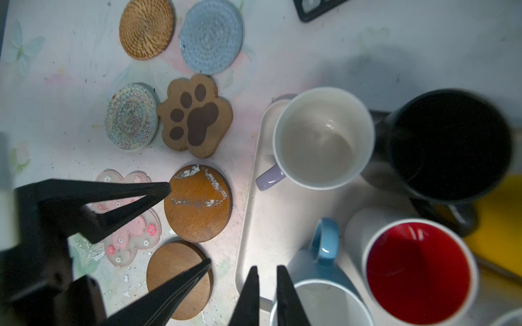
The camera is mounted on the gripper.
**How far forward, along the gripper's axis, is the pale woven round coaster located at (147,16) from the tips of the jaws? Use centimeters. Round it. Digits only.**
33

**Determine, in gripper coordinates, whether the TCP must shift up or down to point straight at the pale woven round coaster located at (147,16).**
up

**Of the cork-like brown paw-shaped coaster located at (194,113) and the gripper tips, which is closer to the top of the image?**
the cork-like brown paw-shaped coaster located at (194,113)

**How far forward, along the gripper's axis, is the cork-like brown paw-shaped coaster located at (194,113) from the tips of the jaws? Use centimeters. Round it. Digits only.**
23

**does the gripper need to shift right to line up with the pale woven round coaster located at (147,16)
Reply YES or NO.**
NO

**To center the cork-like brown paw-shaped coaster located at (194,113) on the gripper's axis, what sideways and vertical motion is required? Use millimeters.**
107 to the left / 32 up

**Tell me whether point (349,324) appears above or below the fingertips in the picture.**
below

